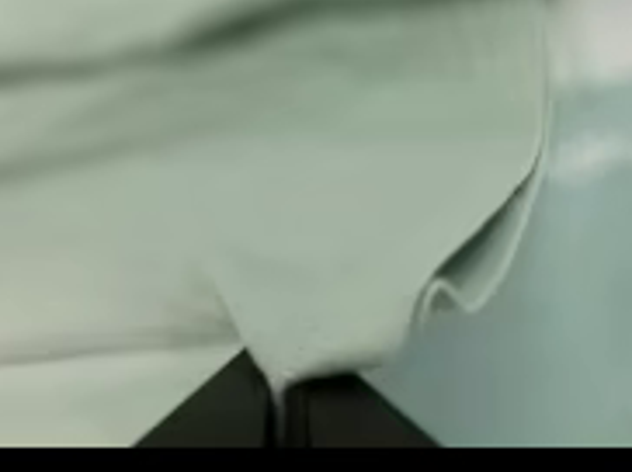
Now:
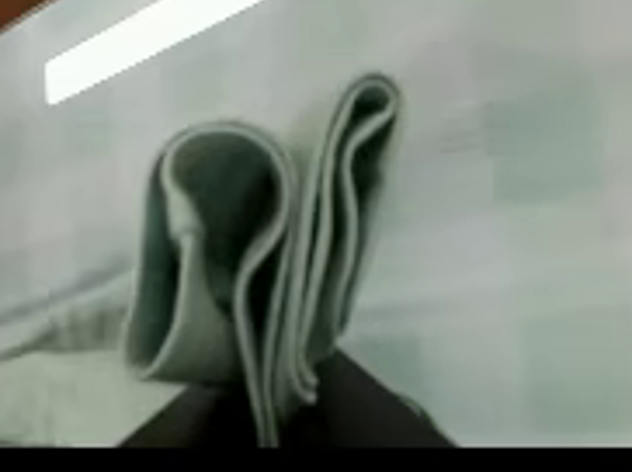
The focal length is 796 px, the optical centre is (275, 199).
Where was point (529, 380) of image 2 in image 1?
out of view
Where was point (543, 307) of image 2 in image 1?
out of view
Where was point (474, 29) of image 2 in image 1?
out of view
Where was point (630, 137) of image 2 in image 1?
out of view
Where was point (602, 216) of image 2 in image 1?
out of view
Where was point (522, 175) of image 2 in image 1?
out of view
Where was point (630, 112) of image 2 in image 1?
out of view
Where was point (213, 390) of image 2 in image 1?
on the gripper
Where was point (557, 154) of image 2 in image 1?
out of view
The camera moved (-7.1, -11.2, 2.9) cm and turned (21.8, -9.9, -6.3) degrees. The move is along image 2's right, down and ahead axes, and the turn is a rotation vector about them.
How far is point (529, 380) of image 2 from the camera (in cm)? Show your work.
Match in image 1: out of view, so can't triangulate
Estimated depth: about 26.7 cm
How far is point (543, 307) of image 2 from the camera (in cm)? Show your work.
Match in image 1: out of view, so can't triangulate
Estimated depth: about 26.4 cm
